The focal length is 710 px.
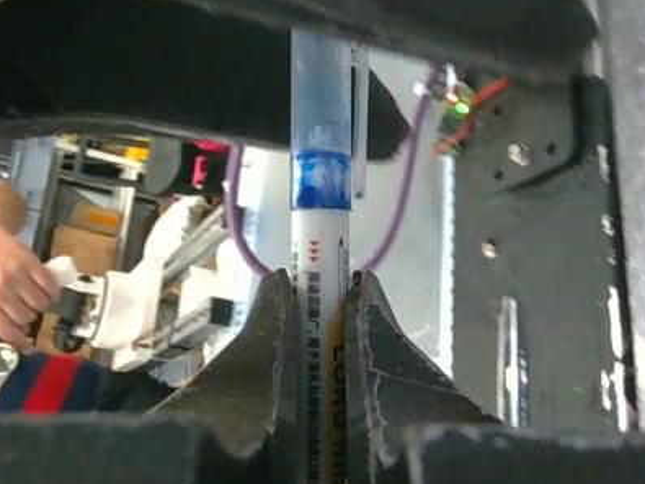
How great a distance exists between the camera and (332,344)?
10.4 centimetres

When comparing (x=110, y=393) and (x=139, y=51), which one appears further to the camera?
(x=110, y=393)

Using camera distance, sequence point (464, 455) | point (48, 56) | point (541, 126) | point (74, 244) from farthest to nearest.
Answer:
1. point (74, 244)
2. point (541, 126)
3. point (48, 56)
4. point (464, 455)

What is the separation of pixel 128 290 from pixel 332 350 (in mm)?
929

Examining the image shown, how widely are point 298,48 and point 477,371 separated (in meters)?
0.276

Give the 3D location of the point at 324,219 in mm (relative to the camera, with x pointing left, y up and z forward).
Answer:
(0, 4, 131)

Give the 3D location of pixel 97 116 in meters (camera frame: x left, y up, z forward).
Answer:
(0.045, 0.025, 0.141)

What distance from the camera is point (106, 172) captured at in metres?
3.852

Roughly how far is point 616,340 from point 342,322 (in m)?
0.223

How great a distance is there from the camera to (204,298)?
79.1 cm

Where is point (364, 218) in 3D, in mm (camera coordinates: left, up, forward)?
(-32, 18, 530)

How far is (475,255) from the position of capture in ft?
1.303

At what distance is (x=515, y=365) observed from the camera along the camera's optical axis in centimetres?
35.1

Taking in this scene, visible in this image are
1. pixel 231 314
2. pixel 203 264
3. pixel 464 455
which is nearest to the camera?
pixel 464 455

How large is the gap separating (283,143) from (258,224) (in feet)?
1.975

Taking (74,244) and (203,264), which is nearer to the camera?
(203,264)

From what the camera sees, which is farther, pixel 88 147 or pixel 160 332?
pixel 88 147

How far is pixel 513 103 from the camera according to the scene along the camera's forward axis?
0.385 m

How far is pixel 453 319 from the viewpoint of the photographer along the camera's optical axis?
404 mm

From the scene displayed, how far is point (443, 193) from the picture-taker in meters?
0.444

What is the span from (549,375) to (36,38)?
27.4 centimetres

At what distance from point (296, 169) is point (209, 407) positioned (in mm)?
63

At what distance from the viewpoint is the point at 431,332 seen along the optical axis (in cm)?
42.3
